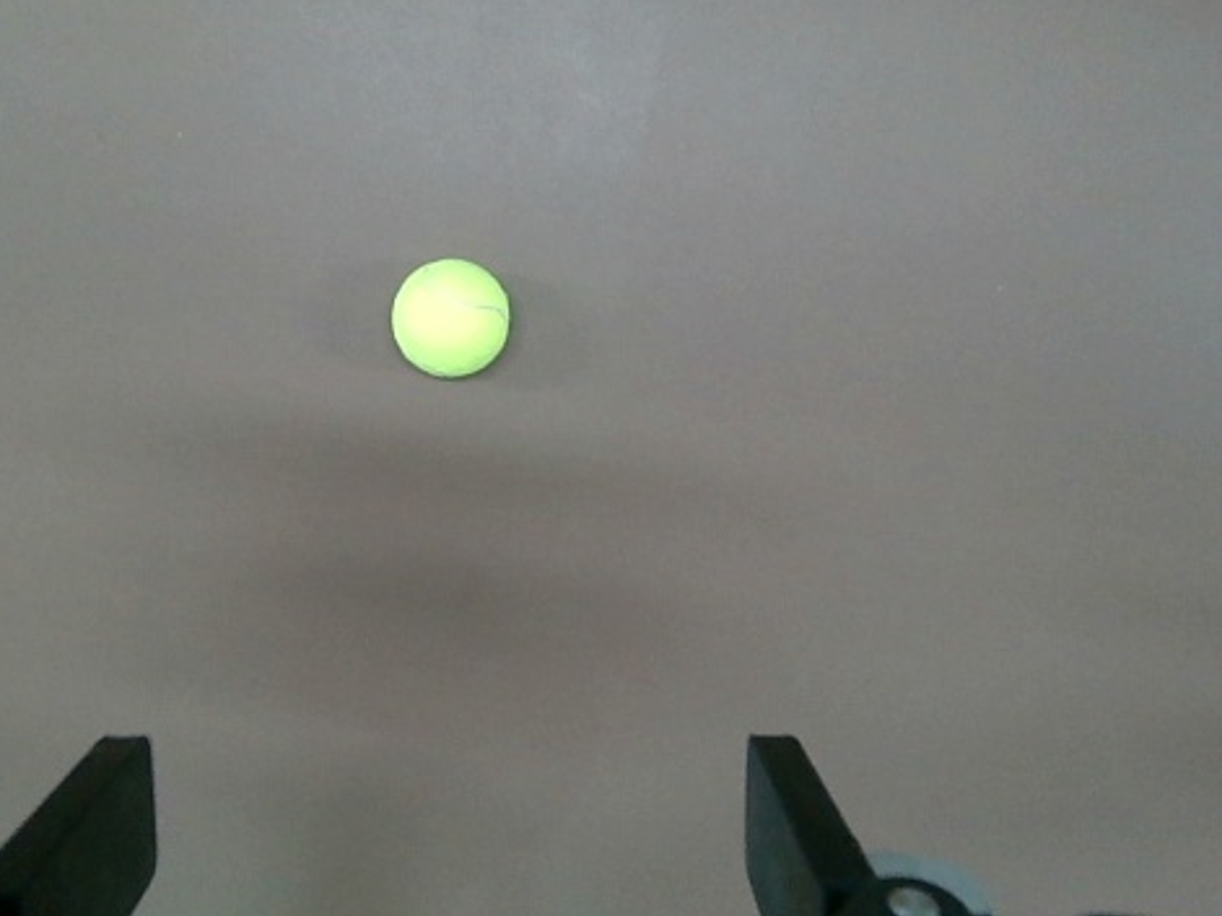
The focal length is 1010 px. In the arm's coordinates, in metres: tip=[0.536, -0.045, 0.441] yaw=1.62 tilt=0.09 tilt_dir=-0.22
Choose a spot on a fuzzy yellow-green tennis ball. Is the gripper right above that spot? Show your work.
Fuzzy yellow-green tennis ball: pixel (447, 307)
Where the gripper would land: (517, 344)
Offset right in the image: about -0.036 m
Offset up in the image: about 0.029 m
Image right, in the arm's axes = (cos(yaw), sin(yaw)) = (cos(1.62), sin(1.62)) = (-0.049, 0.999)
Image up, in the arm's axes = (-sin(yaw), cos(yaw)) = (-0.999, -0.049)
Move = offset right * image right + offset up * image up = -0.036 * (-0.049, 0.999) + 0.029 * (-0.999, -0.049) = (-0.027, -0.037) m
Target = tip + move = (0.536, -0.045) + (-0.027, -0.037) = (0.509, -0.082) m
Length of the move = sqrt((-0.027)^2 + (-0.037)^2) = 0.046 m
Lined up (within 0.02 m)? 0.046 >= 0.02, so no
